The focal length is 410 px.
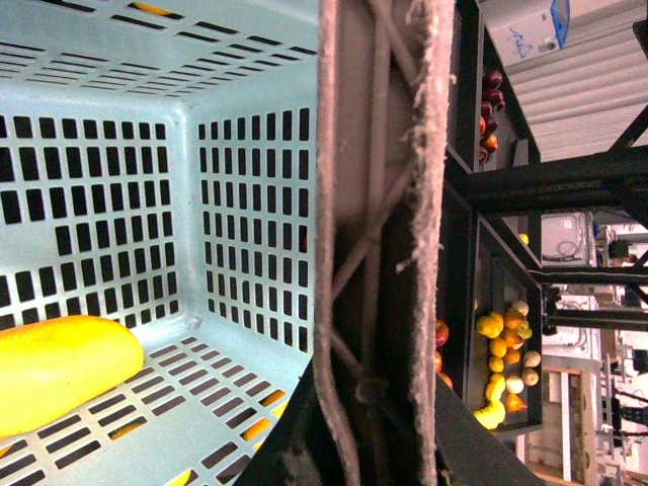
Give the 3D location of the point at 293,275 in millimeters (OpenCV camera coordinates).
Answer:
(-23, 20, 300)

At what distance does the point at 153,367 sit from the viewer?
0.319 m

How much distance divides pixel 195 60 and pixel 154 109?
0.114 metres

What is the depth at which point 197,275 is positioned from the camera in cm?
37.1

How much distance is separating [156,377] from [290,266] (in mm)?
135

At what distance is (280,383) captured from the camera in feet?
1.003

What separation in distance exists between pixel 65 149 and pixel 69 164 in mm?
10

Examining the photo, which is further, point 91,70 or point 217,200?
point 217,200

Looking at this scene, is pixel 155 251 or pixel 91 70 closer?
pixel 91 70

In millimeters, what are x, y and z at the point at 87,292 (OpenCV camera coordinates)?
(-180, 33, 305)

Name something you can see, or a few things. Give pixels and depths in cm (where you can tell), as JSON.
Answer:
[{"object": "mango", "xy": [61, 374], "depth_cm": 25.2}, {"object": "basket wall", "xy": [254, 224], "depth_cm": 31.3}, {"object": "frayed ribbed handle", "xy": [375, 244]}]

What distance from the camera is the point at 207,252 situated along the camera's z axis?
0.357m

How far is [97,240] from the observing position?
0.998ft

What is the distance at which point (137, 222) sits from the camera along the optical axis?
325mm

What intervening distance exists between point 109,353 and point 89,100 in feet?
0.581

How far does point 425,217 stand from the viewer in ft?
0.228

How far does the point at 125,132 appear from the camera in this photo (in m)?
0.305
